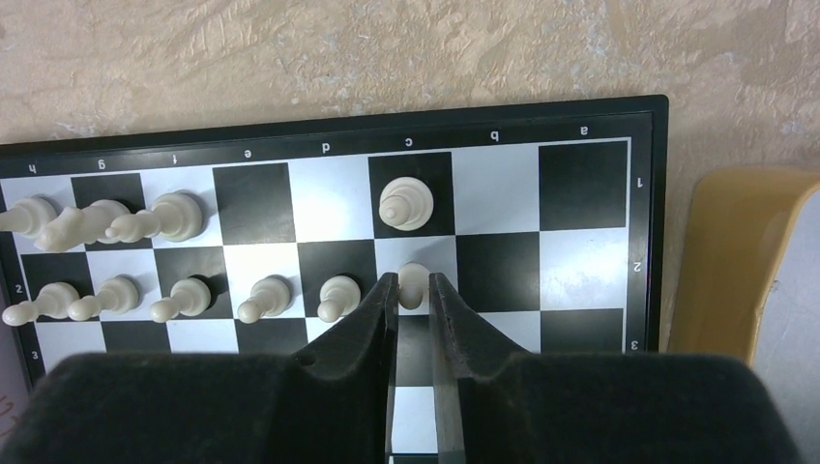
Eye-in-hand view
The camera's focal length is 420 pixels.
### Give the along-axis distance from the fingertip plane to the smooth white chessman seen at (405, 200).
A) 0.5 in
B) 1.0 in
B)

### Is the board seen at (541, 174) still farther away than 0.85 in along the line the tool tip is pointing?
A) No
B) Yes
B)

### What's the left-right separation from the fingertips to the board?
A) right: 1.9 in
B) left: 1.9 in
A)

